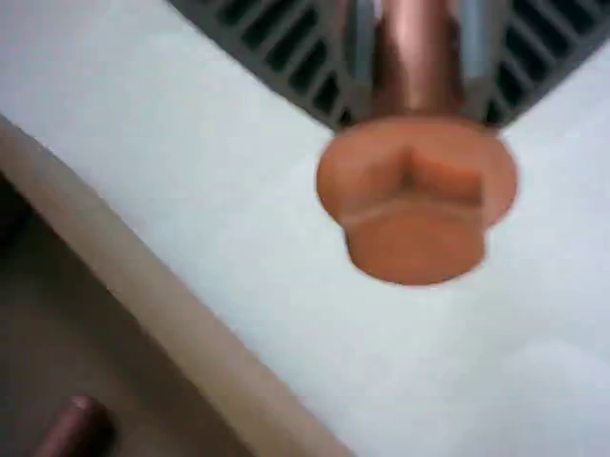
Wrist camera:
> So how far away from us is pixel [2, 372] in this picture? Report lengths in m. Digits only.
0.187
